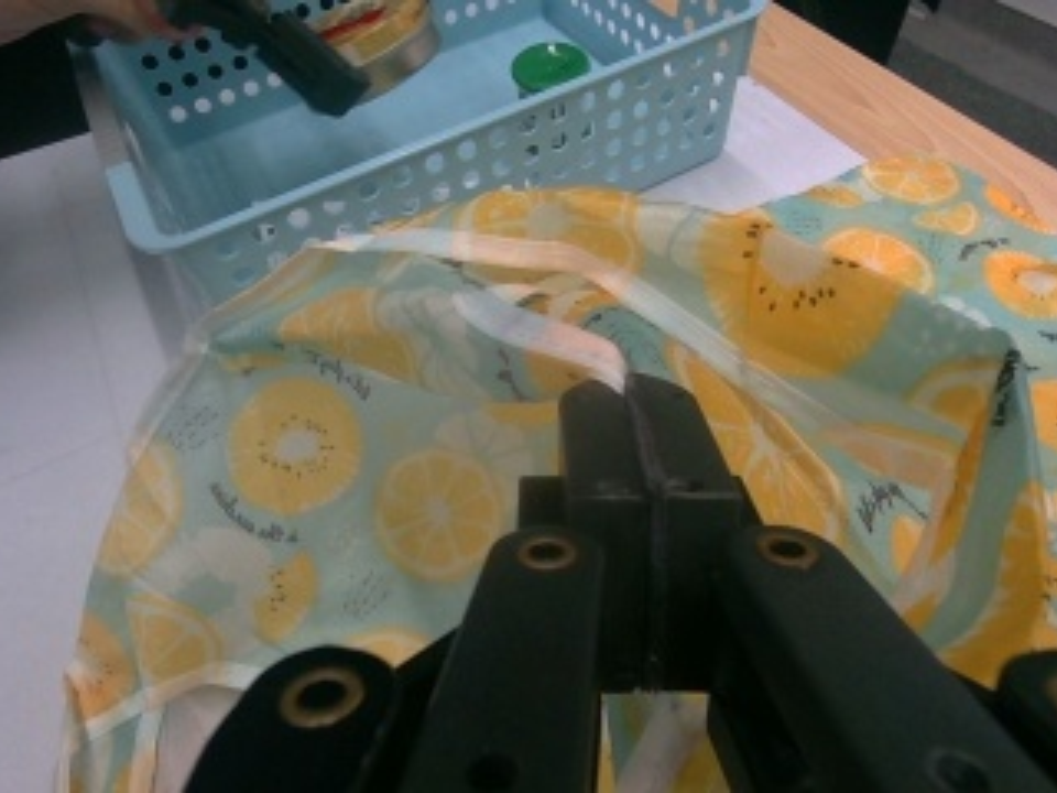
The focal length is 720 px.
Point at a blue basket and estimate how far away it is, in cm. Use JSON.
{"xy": [249, 176], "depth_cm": 41.0}
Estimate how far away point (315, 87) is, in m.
0.283
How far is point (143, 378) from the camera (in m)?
0.332
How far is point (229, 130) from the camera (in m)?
0.436
